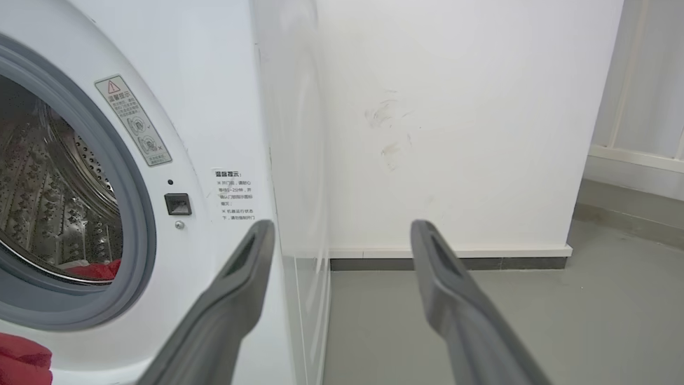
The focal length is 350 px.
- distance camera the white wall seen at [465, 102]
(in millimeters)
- approx. 861 mm
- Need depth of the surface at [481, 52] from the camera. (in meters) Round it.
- approx. 0.82 m
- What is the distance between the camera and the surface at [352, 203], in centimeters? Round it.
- approx. 98 cm
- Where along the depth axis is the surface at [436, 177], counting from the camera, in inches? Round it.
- approx. 37 in
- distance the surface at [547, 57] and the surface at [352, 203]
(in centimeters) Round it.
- approx. 58 cm
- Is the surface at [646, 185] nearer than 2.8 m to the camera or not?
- yep
